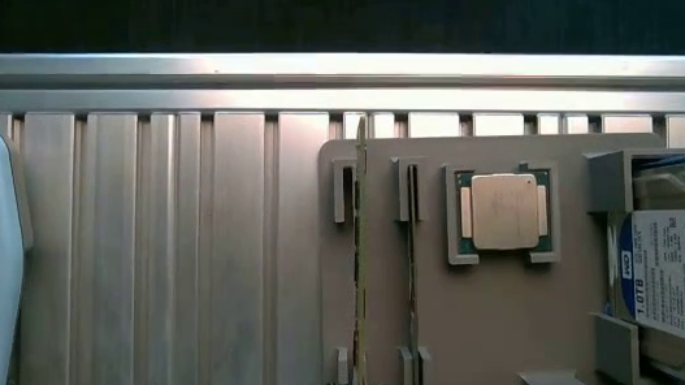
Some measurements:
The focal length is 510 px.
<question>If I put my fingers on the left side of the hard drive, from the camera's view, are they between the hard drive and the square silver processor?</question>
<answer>yes</answer>
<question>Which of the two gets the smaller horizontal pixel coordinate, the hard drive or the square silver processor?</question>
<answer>the square silver processor</answer>
